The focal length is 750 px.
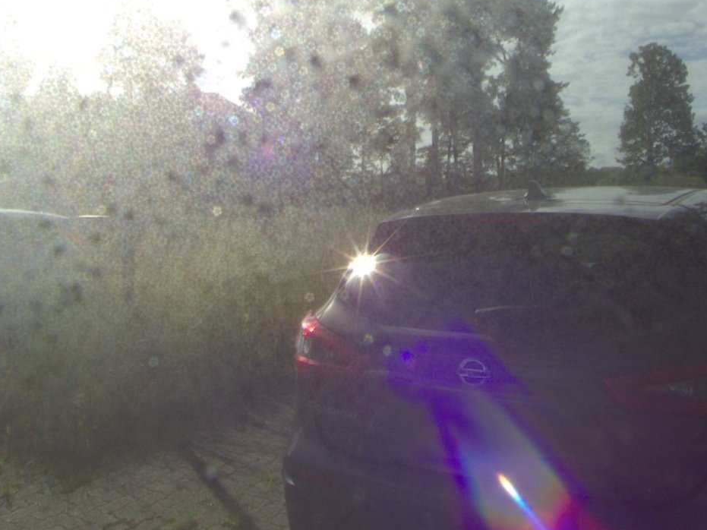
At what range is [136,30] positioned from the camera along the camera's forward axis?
6477 mm

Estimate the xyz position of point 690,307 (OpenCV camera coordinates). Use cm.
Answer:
(155, 18, 354)

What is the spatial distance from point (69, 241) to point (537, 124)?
135ft

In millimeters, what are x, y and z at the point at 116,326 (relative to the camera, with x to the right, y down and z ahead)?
(-1844, 452, 5781)

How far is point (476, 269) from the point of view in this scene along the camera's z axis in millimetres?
3032

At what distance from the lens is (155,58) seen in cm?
6558

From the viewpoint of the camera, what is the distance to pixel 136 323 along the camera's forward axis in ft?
19.2

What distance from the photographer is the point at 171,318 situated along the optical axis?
6095mm

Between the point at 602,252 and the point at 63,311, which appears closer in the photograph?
the point at 602,252

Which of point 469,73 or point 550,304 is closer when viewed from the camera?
point 550,304

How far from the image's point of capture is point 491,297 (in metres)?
4.04

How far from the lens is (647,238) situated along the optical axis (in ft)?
7.98

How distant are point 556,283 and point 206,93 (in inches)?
2479

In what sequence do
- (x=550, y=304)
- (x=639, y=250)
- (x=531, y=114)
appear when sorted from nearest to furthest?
(x=639, y=250) → (x=550, y=304) → (x=531, y=114)

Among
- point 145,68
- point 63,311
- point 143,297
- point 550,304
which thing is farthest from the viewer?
point 145,68

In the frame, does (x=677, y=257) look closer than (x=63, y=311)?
Yes

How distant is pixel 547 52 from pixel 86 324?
150ft

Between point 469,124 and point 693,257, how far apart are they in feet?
178

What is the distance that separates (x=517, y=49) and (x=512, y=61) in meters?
0.84

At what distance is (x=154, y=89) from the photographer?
6518 centimetres

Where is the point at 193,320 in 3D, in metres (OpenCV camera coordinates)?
(-1.29, 0.42, 6.01)

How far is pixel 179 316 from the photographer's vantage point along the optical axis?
19.7 feet

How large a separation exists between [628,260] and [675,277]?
0.32 metres
